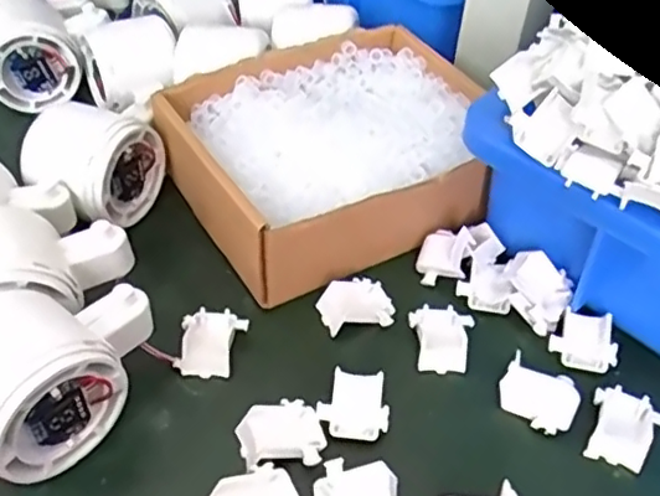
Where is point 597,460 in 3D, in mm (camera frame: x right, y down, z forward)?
(111, 88, 291)

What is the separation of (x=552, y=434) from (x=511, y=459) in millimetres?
21

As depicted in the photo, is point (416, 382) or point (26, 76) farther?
point (26, 76)

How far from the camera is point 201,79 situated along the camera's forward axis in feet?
1.31

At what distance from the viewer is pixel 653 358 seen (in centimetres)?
31.8

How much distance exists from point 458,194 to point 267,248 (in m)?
0.11

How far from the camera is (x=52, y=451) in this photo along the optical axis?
0.879 feet

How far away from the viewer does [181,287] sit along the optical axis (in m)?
0.36

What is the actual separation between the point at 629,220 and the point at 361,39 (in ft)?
0.72

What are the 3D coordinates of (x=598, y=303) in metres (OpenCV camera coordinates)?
(0.127, 0.026, 0.334)

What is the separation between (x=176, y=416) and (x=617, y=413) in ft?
0.61

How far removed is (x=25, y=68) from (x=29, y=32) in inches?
0.92

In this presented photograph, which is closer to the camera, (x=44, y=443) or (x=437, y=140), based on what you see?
(x=44, y=443)

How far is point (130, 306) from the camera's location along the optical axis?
0.29 m

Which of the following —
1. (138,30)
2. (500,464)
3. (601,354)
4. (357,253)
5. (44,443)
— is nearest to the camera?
(44,443)

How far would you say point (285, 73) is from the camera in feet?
1.36

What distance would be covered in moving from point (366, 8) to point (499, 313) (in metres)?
0.27

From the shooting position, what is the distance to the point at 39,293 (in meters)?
0.28

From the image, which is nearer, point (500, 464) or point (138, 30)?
point (500, 464)

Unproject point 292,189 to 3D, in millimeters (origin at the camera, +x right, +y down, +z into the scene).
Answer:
(-19, -29, 348)

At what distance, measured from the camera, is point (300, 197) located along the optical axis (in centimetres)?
34.4

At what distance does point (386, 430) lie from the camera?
0.29m

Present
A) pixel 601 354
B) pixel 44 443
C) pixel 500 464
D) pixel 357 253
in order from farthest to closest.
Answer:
pixel 357 253
pixel 601 354
pixel 500 464
pixel 44 443
